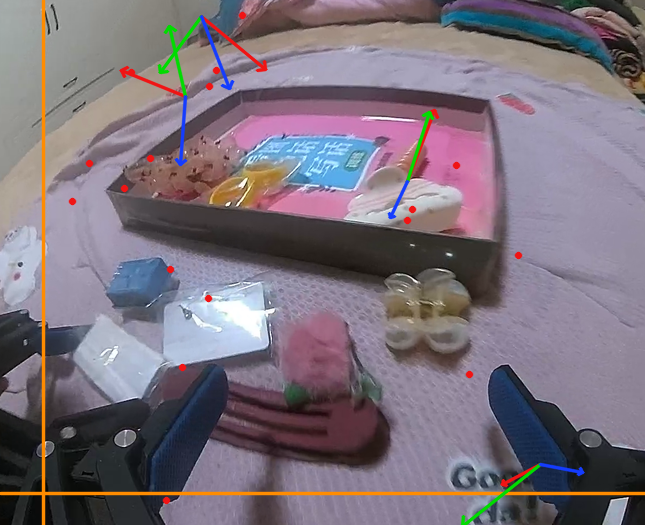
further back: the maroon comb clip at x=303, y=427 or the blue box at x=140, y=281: blue box
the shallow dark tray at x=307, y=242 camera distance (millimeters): 184
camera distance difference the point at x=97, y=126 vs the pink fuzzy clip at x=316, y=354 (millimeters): 508
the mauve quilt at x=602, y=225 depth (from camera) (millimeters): 180
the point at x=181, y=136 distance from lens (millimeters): 317
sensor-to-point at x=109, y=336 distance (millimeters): 171
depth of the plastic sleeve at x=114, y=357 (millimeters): 158
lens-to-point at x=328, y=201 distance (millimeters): 237
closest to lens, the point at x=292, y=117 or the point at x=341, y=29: point at x=292, y=117
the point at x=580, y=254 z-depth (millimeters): 167
